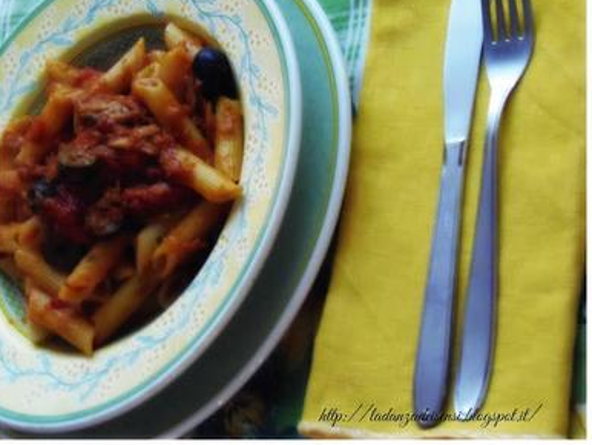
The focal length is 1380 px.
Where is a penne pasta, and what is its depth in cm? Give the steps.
Location: (114, 189)
Endpoints: (25, 333), (203, 42)
Apparent span = √((203 − 25)² + (333 − 42)²) = 341 px
Actual span ≈ 14.6 cm
Distance = focal length × actual span ÷ apparent span = 1380 × 14.6 ÷ 341 = 59.1 cm
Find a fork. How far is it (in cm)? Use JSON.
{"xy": [486, 229], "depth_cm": 52.3}
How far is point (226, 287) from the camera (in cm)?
53.2
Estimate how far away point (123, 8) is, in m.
0.638
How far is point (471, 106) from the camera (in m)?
0.546
